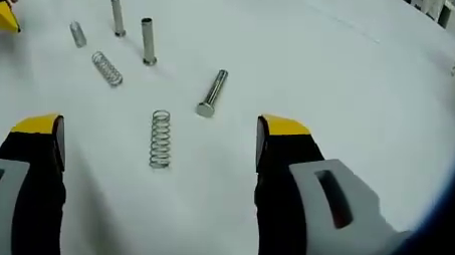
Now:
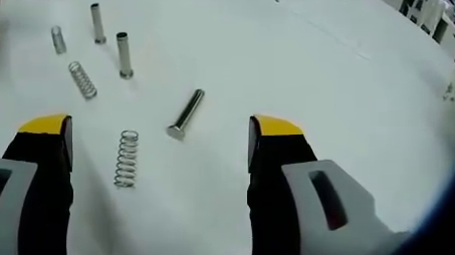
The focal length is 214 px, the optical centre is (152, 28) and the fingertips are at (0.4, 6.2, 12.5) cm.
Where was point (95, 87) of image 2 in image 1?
[121, 74]
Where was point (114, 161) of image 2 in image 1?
[147, 142]
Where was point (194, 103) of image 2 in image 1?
[219, 82]
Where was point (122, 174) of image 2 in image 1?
[156, 154]
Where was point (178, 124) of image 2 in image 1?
[207, 101]
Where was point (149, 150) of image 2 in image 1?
[181, 129]
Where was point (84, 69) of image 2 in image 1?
[108, 59]
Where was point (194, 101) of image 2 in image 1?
[219, 81]
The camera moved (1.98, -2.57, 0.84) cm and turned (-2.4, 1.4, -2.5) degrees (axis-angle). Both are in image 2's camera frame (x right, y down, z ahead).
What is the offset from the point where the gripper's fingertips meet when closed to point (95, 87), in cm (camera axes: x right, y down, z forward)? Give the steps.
Match in image 1: (121, 74)
Lens distortion: too large to triangulate
Depth by eye ~ 22.8 cm
Right of the camera ~ -6.3 cm
Down from the camera ~ 6.7 cm
From the fingertips = (right, down, depth) - fingertips = (-6.3, 6.7, 22.8) - (0.4, 6.2, 12.5) = (-6.7, 0.5, 10.3) cm
Would the fingertips close on that exact spot? no
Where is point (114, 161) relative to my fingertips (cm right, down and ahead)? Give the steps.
Match in image 1: (147, 142)
Lens distortion: too large to triangulate
Depth by eye ~ 15.7 cm
Right of the camera ~ -3.3 cm
Down from the camera ~ 11.5 cm
From the fingertips = (right, down, depth) - fingertips = (-3.3, 11.5, 15.7) - (0.4, 6.2, 12.5) = (-3.7, 5.3, 3.2) cm
Would the fingertips close on that exact spot? no
